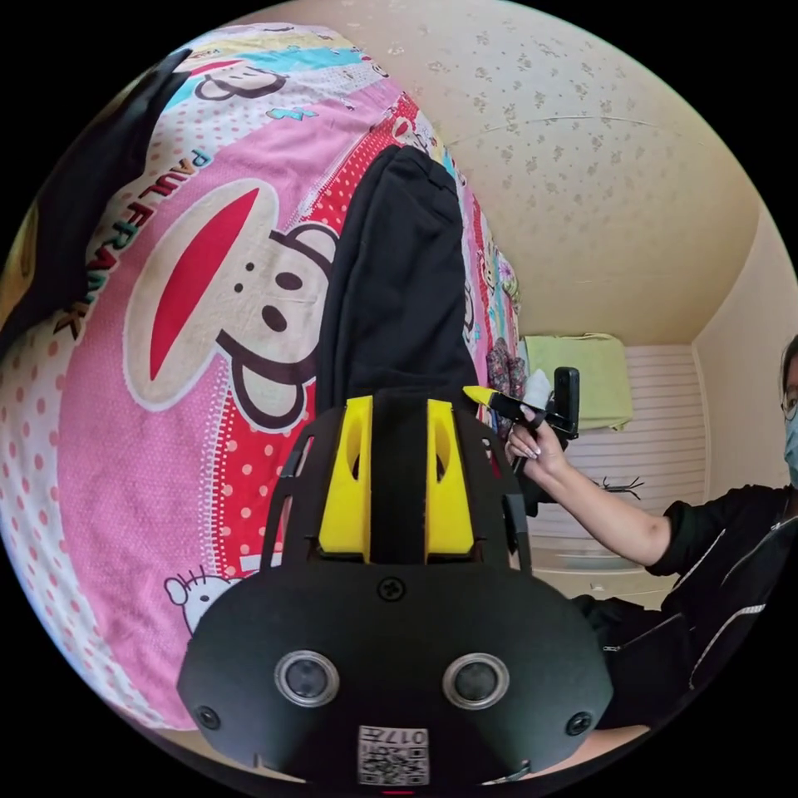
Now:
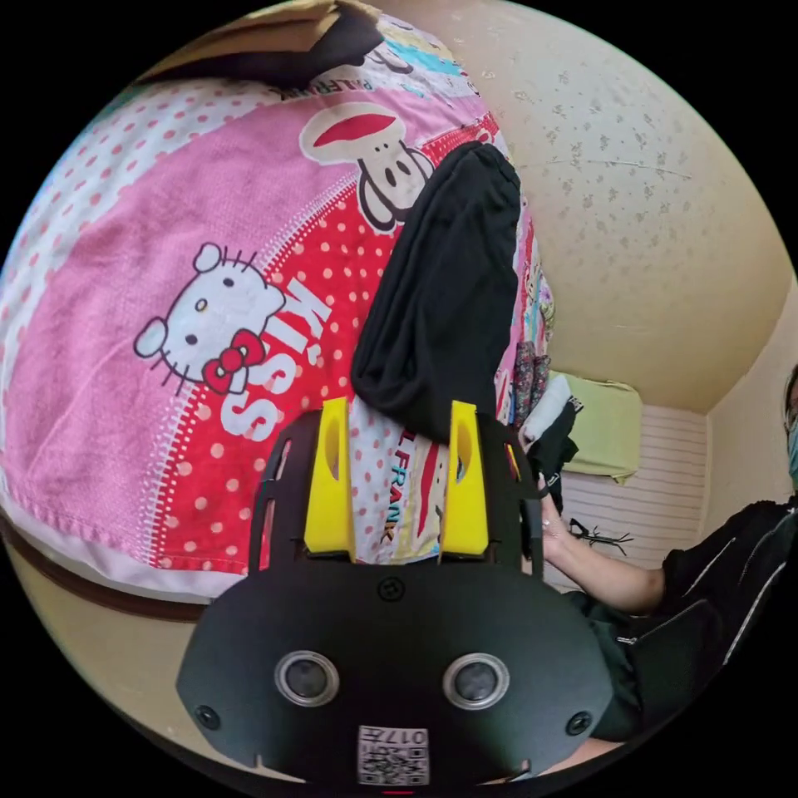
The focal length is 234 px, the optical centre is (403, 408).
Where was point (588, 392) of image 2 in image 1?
[569, 350]
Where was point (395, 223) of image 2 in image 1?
[304, 392]
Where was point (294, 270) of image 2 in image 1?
[239, 553]
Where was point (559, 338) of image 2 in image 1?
[528, 307]
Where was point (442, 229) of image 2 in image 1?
[366, 348]
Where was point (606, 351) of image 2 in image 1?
[578, 307]
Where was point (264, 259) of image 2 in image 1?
[212, 566]
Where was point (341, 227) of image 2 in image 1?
[247, 471]
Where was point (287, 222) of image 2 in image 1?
[199, 518]
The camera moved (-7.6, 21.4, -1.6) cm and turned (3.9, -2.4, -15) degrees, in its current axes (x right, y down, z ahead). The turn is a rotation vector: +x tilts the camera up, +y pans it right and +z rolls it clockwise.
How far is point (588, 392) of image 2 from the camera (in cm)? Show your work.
In image 1: (569, 350)
Lens distortion: too large to triangulate
Estimated depth ≈ 251.5 cm
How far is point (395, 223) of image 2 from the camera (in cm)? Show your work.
In image 1: (304, 392)
Lens distortion: too large to triangulate
Estimated depth ≈ 24.8 cm
